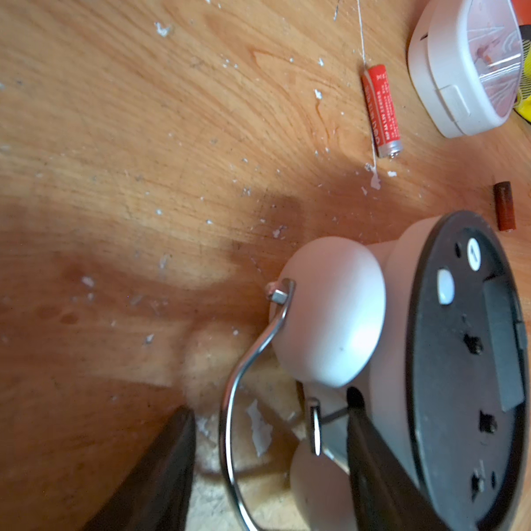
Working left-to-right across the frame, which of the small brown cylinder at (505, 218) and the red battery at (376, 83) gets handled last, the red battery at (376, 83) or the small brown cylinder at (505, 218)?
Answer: the small brown cylinder
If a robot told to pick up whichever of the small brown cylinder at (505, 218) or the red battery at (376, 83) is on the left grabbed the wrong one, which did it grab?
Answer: the small brown cylinder
